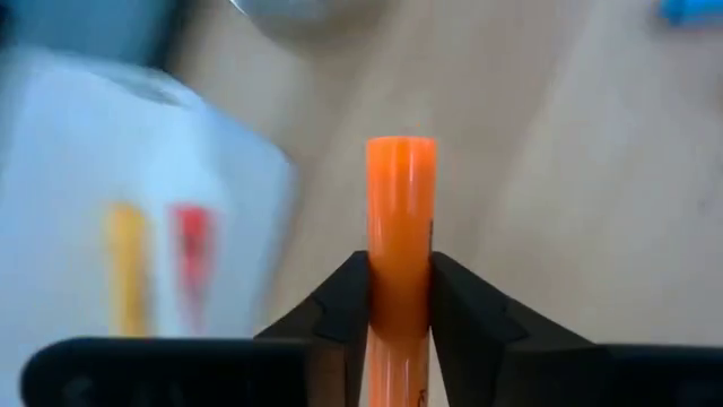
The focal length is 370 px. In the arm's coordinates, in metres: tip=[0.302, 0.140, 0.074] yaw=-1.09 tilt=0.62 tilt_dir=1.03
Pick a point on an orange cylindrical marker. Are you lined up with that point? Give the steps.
Orange cylindrical marker: at (400, 221)
Where the gripper would land if it went straight down: (398, 271)
Gap right in the image ≈ 0.006 m
Gap up in the image ≈ 0.012 m
Image right, in the arm's axes = (cos(yaw), sin(yaw)) = (cos(-1.09), sin(-1.09)) = (0.462, -0.887)
Image up, in the arm's axes = (-sin(yaw), cos(yaw)) = (0.887, 0.462)
Move = gap right × image right + gap up × image up = 0.006 × (0.462, -0.887) + 0.012 × (0.887, 0.462) = (0.013, 0.000) m
Target = tip + move = (0.302, 0.140) + (0.013, 0.000) = (0.315, 0.140) m
Length of the move = √(0.013² + 0.000²) = 0.013 m
Lined up (within 0.02 m)? 0.013 < 0.02, so yes
